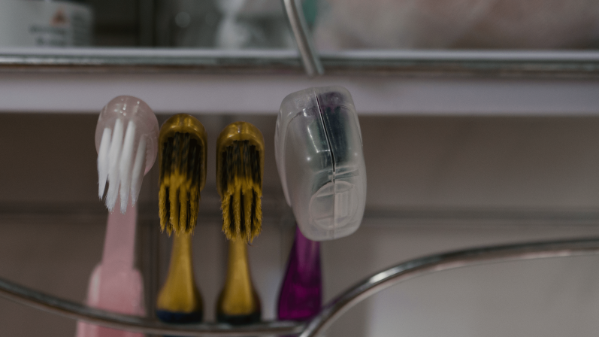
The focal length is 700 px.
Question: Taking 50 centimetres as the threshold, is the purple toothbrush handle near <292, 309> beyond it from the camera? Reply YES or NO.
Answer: NO

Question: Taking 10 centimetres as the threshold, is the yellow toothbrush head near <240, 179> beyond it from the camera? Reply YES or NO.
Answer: YES

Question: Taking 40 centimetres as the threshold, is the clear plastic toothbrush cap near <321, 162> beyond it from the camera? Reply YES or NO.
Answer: NO

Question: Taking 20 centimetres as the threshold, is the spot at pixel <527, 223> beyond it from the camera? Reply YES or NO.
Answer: YES

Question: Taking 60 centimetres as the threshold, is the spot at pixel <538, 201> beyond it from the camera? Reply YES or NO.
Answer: NO

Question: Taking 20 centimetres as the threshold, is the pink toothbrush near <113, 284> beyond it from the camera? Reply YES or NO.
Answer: YES

